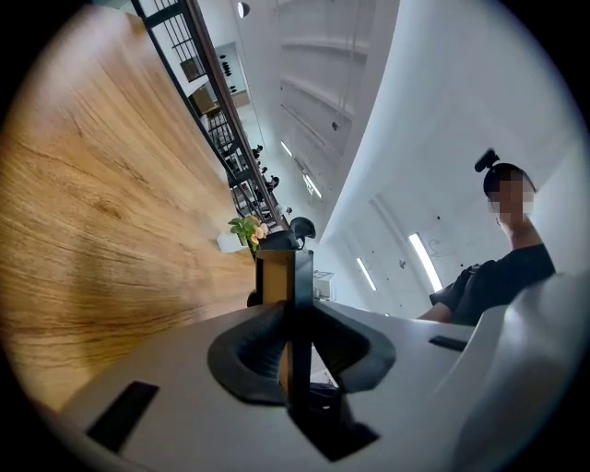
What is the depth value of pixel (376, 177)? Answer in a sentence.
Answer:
Pixel (376, 177) lies at roughly 92.0 in from the camera.
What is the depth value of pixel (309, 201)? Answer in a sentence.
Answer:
Pixel (309, 201) lies at roughly 226.7 in from the camera.
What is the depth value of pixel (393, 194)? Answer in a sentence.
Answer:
Pixel (393, 194) lies at roughly 101.0 in from the camera.
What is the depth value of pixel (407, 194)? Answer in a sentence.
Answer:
Pixel (407, 194) lies at roughly 86.7 in from the camera.
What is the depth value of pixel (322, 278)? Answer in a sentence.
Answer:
Pixel (322, 278) lies at roughly 10.2 in from the camera.
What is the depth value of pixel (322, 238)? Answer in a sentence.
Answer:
Pixel (322, 238) lies at roughly 192.9 in from the camera.
